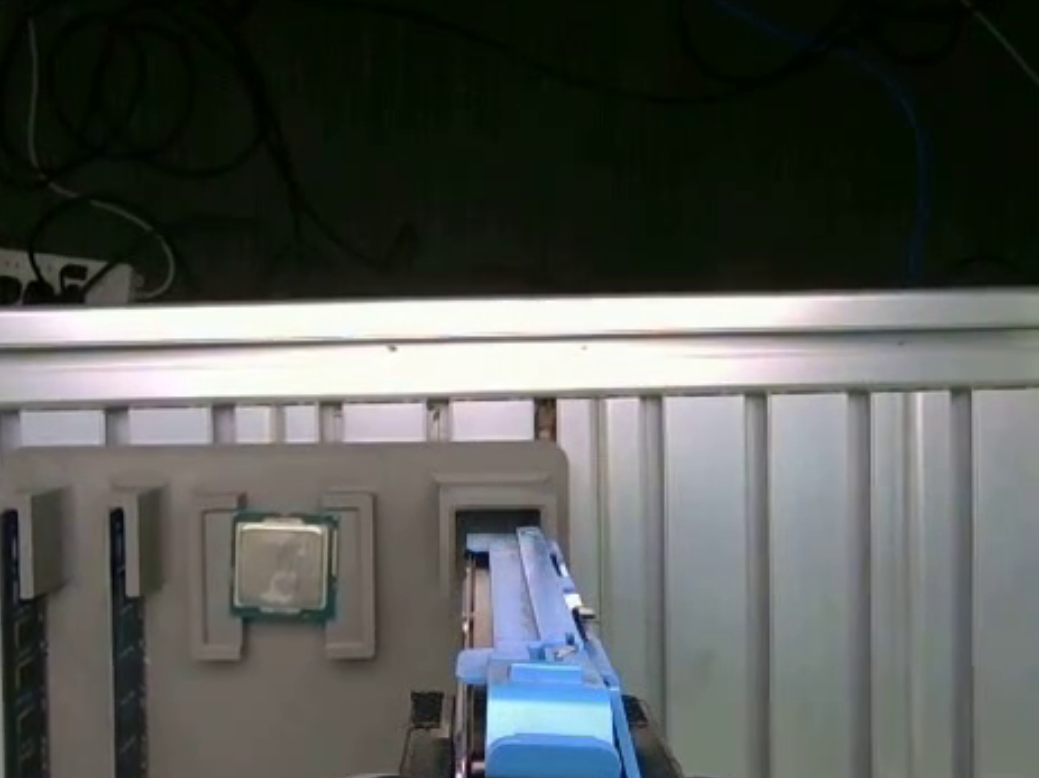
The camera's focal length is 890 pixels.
Prompt: the processor chip at x=281, y=566 how wide
Response: 3.6 cm

Prompt: Which is farther away in this picture, the disk at x=528, y=601 or the processor chip at x=281, y=566?
Response: the processor chip

Prompt: How far away from the viewer does the grey holder at x=393, y=489 sit?
Response: 32.1 cm

